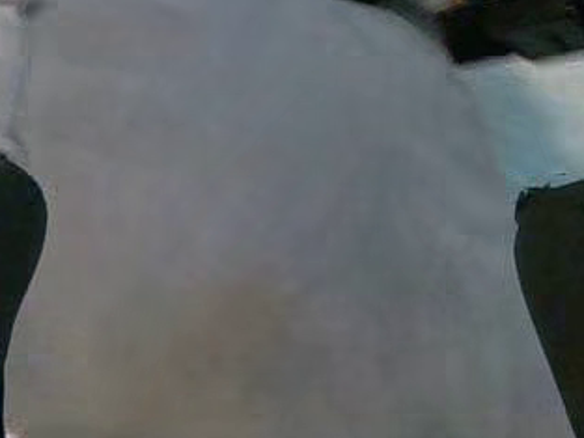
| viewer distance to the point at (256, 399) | 8 in |
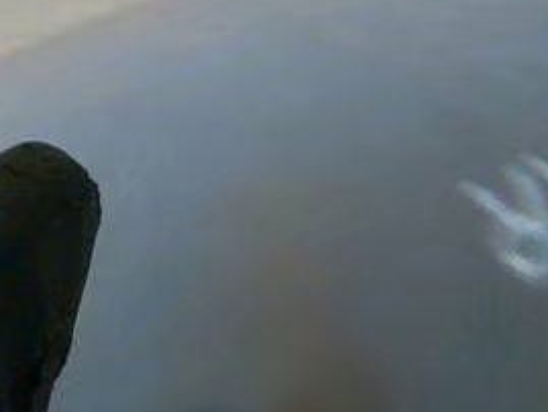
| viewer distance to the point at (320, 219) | 6 in |
